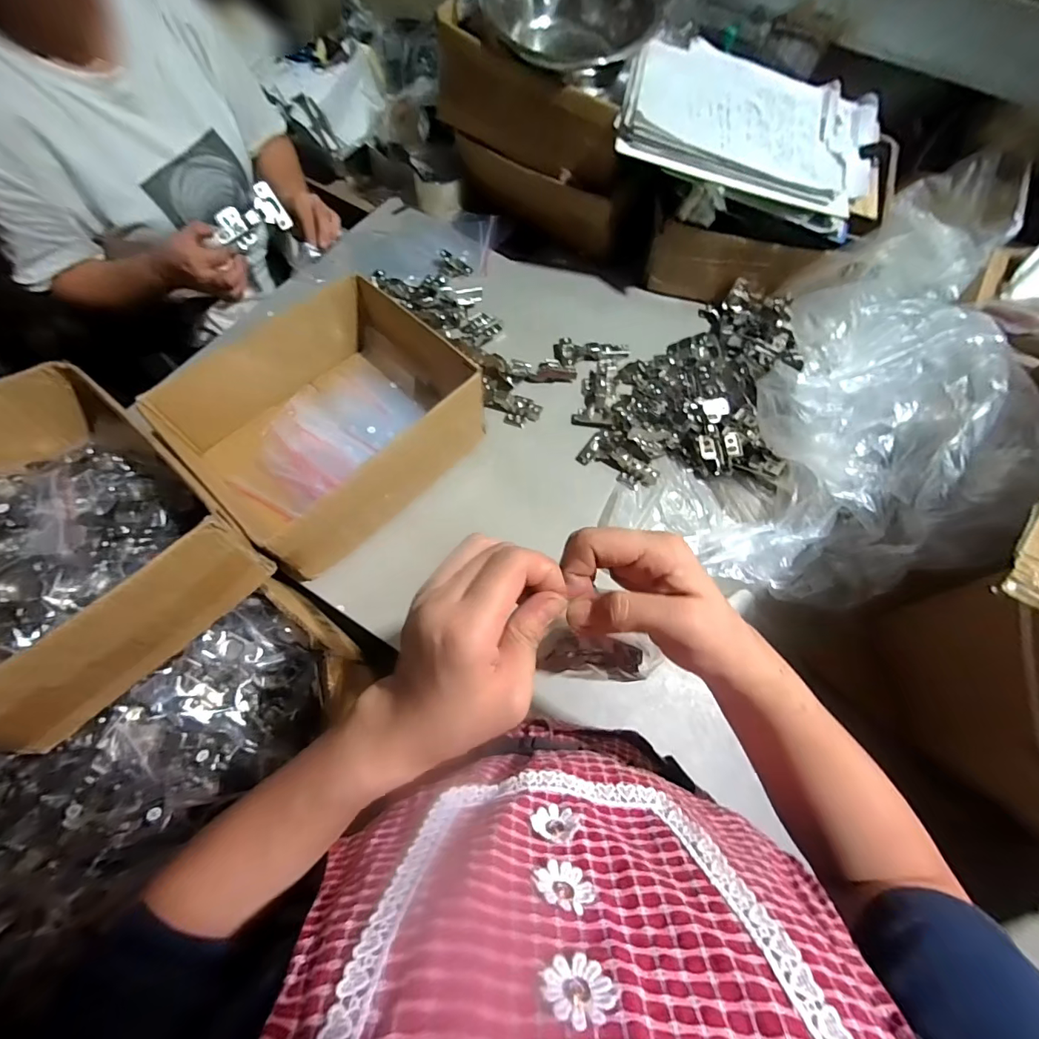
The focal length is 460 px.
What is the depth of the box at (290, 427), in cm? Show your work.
Endpoints: (218, 503), (425, 324)
True size ≈ 35.1 cm
Size in the image = √((425 − 218)² + (503 − 324)²) = 274 px
Depth = focal length × true size / size in the image = 460 × 35.1 / 274 = 58.9 cm
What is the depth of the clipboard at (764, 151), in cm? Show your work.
Endpoints: (626, 86), (875, 176)
True size ≈ 37.7 cm
Size in the image = √((875 − 626)² + (176 − 86)²) = 265 px
Depth = focal length × true size / size in the image = 460 × 37.7 / 265 = 65.4 cm
